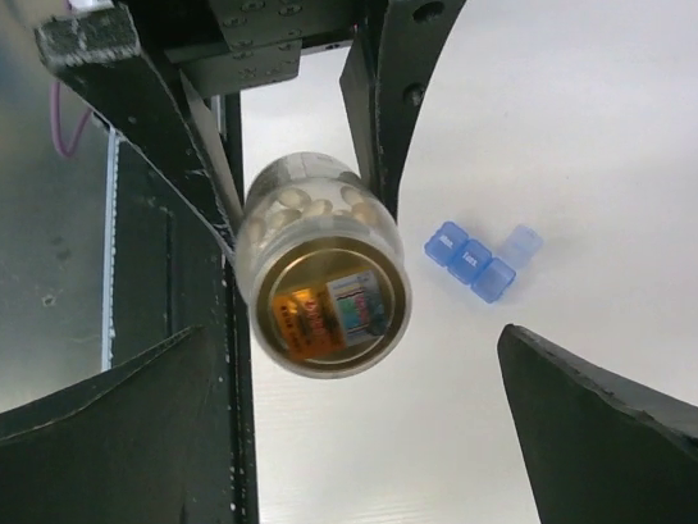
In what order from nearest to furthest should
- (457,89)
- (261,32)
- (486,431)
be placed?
(261,32) < (486,431) < (457,89)

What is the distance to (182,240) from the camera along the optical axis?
1.746 feet

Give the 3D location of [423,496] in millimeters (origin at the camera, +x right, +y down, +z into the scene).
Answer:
(67, 210, 442)

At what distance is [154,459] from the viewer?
0.349 feet

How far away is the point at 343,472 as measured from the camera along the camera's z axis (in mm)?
455

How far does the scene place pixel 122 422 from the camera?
0.09 m

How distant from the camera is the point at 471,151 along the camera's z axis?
53.8cm

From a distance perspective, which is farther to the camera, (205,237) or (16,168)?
(16,168)

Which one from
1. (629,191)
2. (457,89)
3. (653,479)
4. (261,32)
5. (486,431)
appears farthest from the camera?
(457,89)

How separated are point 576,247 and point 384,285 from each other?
432mm

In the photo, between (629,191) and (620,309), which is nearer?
(620,309)

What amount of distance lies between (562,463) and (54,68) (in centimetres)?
13.7

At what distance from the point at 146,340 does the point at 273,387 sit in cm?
13.8

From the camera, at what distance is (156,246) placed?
532 mm

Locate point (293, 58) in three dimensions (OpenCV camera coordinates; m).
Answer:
(-0.019, -0.072, 0.179)

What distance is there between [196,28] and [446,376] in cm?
39.4

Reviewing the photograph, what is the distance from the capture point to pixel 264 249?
128 millimetres

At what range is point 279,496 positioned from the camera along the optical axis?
17.91 inches

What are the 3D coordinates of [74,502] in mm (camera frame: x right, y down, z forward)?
(-43, 38, 78)

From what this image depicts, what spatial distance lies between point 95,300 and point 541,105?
20.42 inches

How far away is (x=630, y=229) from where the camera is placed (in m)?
0.50

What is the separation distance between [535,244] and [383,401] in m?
0.20
